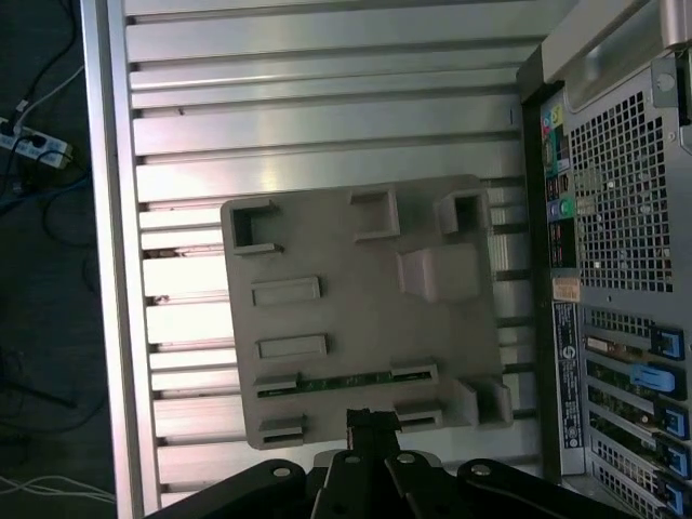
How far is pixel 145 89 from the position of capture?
36.0 centimetres

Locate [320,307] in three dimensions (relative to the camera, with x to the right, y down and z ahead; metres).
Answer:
(-0.019, 0.034, 0.352)

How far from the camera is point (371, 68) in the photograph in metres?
0.36

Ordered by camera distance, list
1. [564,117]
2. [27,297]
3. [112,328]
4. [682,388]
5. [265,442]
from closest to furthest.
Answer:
[682,388], [564,117], [265,442], [112,328], [27,297]

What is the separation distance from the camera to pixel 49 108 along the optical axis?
1178mm

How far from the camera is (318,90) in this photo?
0.36 metres

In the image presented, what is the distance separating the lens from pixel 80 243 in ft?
3.85

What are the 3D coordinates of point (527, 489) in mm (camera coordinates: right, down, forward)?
(45, 55, 105)

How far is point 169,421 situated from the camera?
0.36 m

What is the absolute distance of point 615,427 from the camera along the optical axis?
0.30m

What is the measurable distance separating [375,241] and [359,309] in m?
0.06

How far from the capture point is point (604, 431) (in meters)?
0.31

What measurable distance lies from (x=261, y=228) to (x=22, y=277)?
3.801 feet

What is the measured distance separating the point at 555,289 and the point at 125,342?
35.7 centimetres

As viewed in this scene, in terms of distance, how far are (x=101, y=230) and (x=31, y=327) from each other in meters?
1.07

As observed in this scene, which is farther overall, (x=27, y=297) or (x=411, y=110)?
(x=27, y=297)

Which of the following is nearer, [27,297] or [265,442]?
[265,442]

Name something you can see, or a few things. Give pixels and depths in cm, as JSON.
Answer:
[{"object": "flat grey plastic fixture plate", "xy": [346, 314], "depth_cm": 35.2}]
